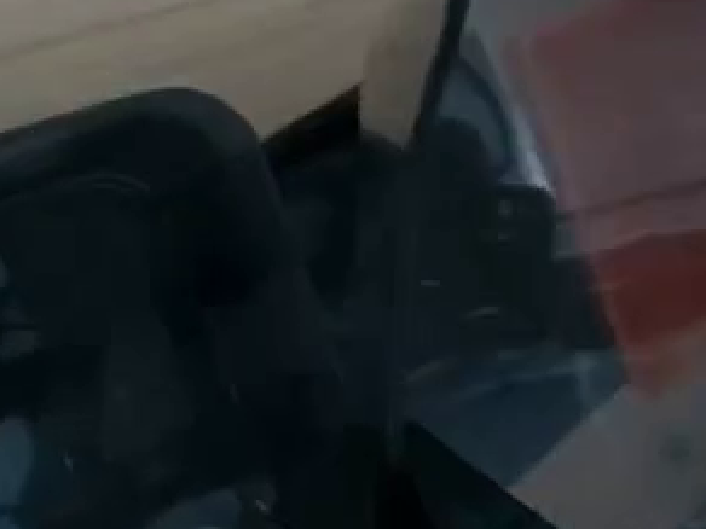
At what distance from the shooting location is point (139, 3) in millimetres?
444

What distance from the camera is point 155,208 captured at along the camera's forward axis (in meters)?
0.219

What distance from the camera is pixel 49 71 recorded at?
1.371 ft

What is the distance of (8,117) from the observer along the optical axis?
407 millimetres

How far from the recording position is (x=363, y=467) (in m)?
0.086

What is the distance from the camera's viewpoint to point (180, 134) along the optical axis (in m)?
0.208

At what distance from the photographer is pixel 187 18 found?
459 mm

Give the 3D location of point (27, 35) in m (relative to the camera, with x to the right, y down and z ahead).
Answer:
(-0.172, -0.121, 0.413)

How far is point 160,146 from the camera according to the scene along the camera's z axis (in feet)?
0.686

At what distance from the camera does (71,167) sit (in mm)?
204
